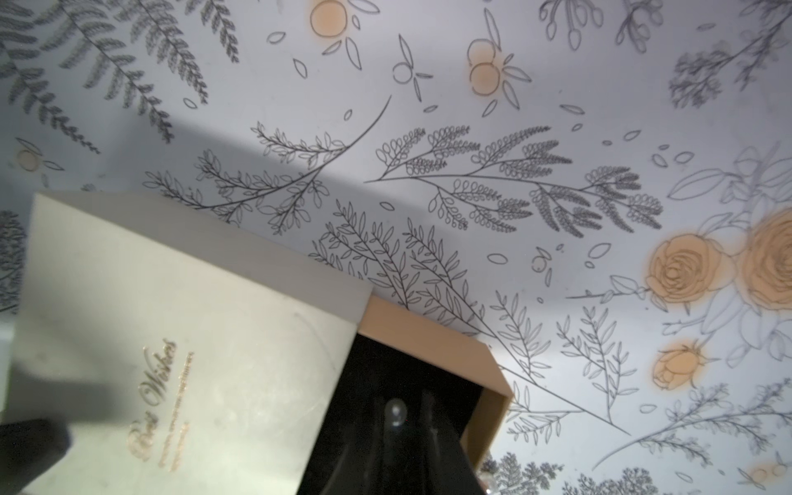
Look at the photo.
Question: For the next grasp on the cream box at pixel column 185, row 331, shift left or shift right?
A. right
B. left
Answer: B

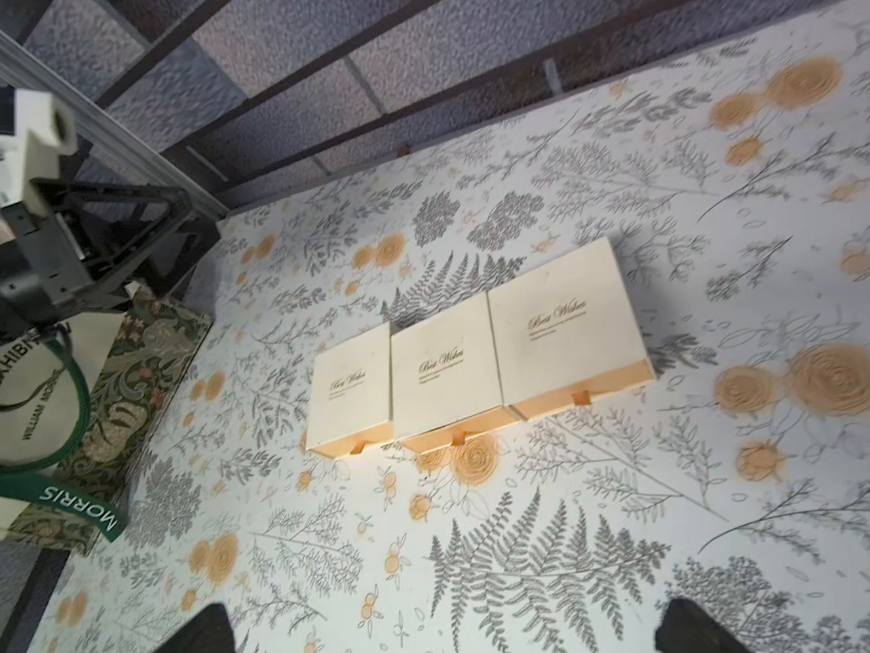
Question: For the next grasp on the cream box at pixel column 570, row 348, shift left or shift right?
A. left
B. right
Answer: B

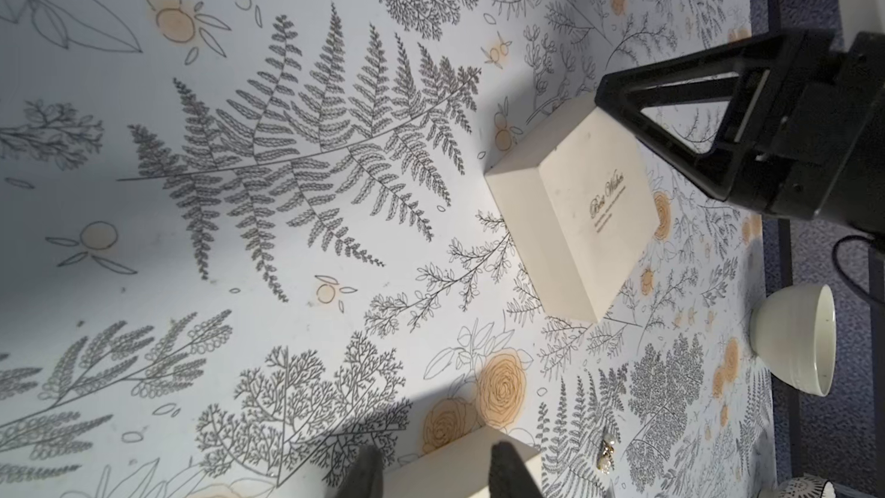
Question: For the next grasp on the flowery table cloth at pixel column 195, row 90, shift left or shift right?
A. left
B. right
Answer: A

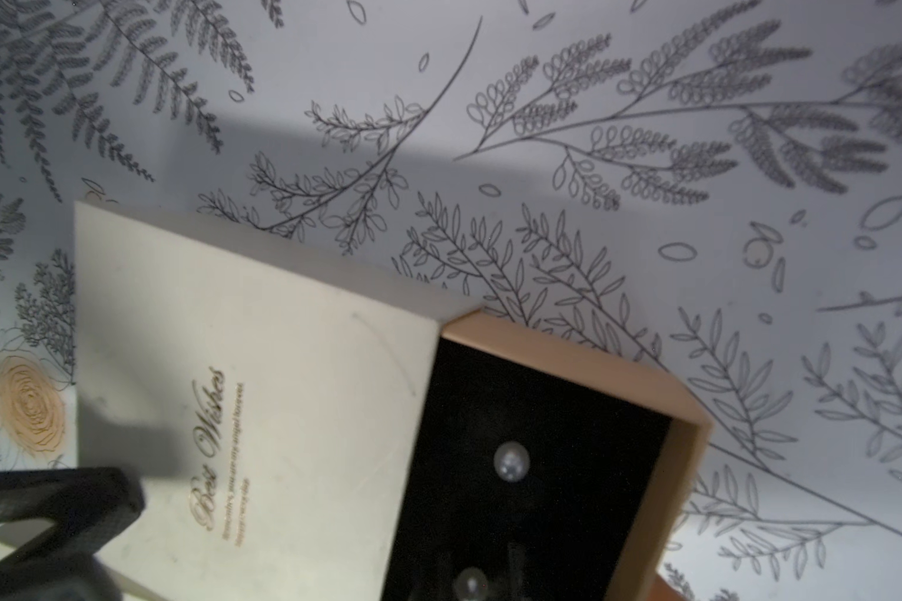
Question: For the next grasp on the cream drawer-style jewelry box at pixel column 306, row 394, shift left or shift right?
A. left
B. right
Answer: A

